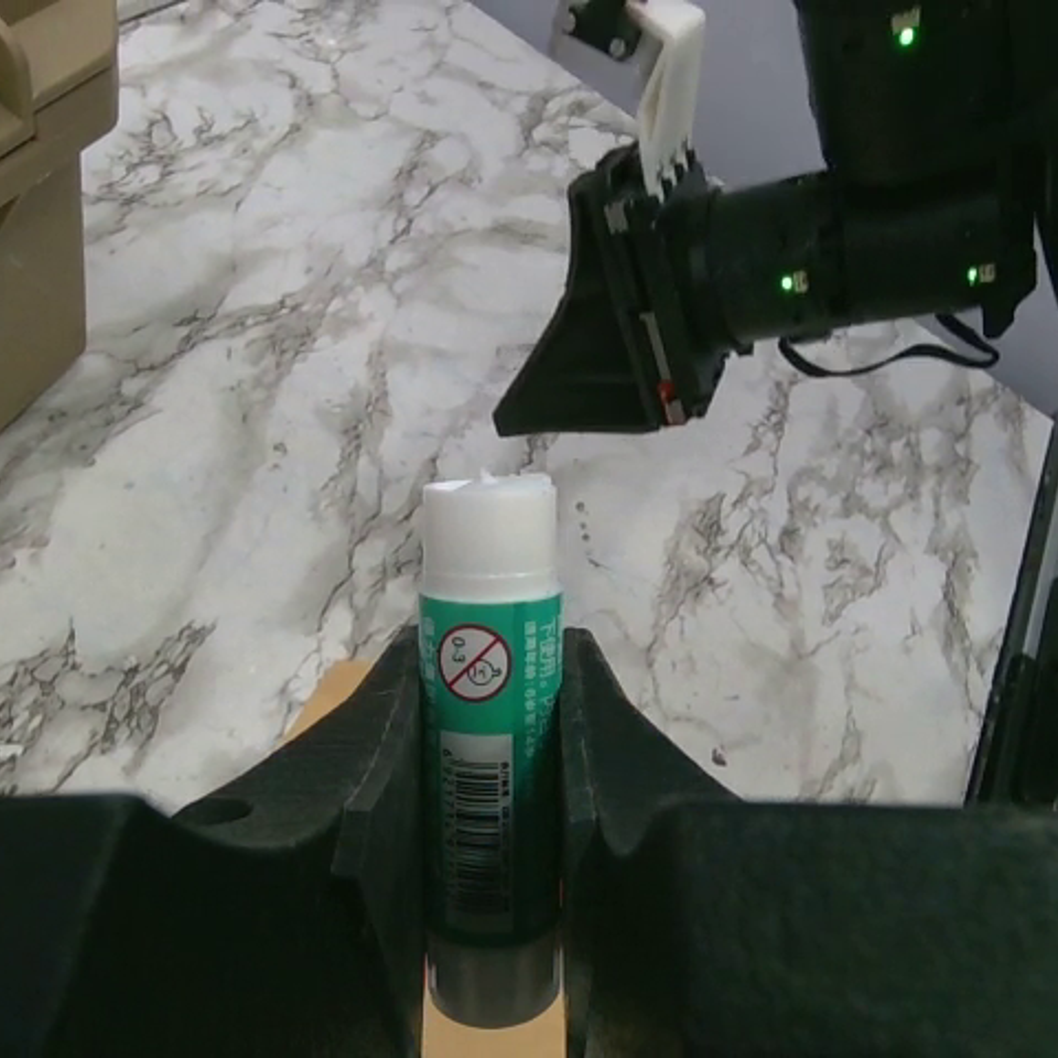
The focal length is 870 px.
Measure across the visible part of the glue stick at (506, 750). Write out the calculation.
True span ~ 1.4 cm
Edge pixels: (426, 750), (556, 750)
Span in pixels = 556 - 426 = 130 px
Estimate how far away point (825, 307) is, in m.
0.302
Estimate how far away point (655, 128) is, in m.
0.293
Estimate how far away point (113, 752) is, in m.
0.350
